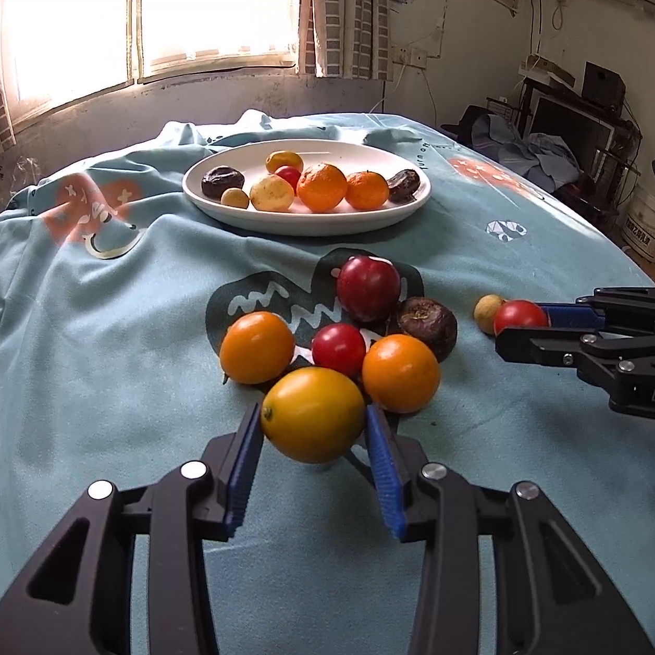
**Compared with the bigger red fruit at (369, 281), is the small red tomato at (519, 311) further right or left in the photo?**
right

**Do you think the bigger red fruit at (369, 281) is narrow enough for the gripper fingers if they open to 0.8 inches?**
Nope.

**Taking the white oval plate at (247, 159) as the fixed target, in which direction, right or left, must the bigger red fruit at (369, 281) travel within the frame?**
left

**In this photo, would you say the white oval plate at (247, 159) is down or up from the bigger red fruit at (369, 281)?**
up

**With respect to the picture, does the white oval plate at (247, 159) head down or up to reach the small red tomato at (519, 311)?**
down

**camera-relative depth of the small red tomato at (519, 311) versus the white oval plate at (247, 159): farther or closer?**
closer

**Is the bigger red fruit at (369, 281) farther from the camera than the white oval plate at (247, 159)? Answer farther if so, closer if not.**
closer

